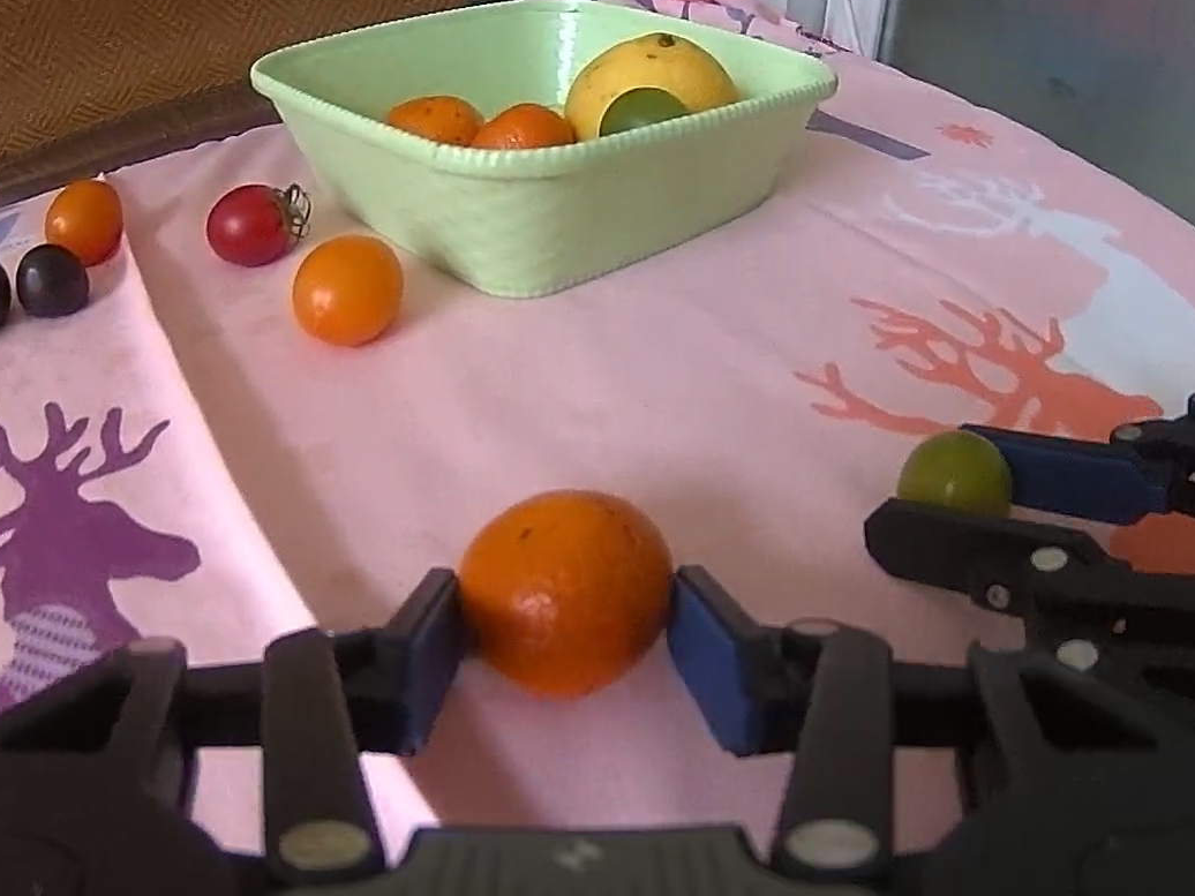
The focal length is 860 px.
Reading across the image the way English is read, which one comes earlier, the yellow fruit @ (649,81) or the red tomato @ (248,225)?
the red tomato
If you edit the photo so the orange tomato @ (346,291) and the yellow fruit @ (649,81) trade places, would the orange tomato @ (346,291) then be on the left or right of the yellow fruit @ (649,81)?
right
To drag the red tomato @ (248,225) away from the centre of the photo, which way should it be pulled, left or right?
left
